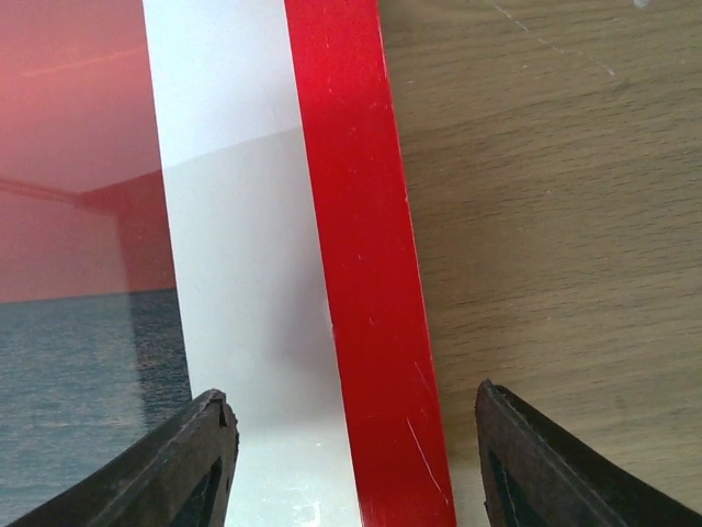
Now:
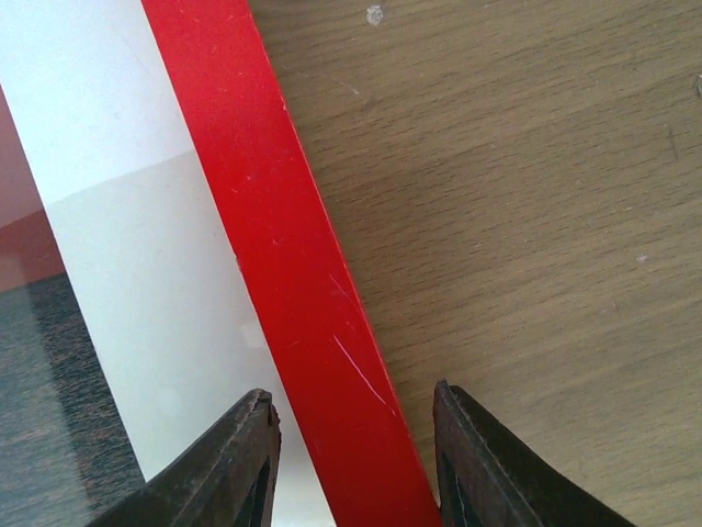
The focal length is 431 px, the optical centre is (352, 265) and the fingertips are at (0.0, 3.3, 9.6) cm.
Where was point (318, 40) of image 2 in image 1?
[579, 17]
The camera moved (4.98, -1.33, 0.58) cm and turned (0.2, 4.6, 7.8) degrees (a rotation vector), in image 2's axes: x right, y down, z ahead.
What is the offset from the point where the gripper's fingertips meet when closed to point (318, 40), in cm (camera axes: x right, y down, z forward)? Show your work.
In image 1: (579, 17)
Lens distortion: small
Corrected for the turn = (579, 17) rotated by (-0.2, -4.6, -7.8) degrees = (502, 2)
Shift in x = 502 - 318 = 184 px
Pixels from centre = 502 - 352 = 150 px
Depth = (focal length × move right - pixels from centre × move ahead) / shift = (431 × 4.98 - 150 × 0.58) / 184 = (2146.38 - 87) / 184 = 2059.38 / 184 = 11.2 cm
Right of the camera = (x - centre x) × depth / focal length = (318 - 352) × 11.2 / 431 = -0.9 cm
Down from the camera = (y - centre y) × depth / focal length = (40 - 265) × 11.2 / 431 = -5.8 cm
Offset = (right, down, depth) - fingertips = (-0.9, -5.8, 11.2) - (0.0, 3.3, 9.6) = (-0.9, -9.1, 1.6) cm
Would the fingertips close on that exact spot? no
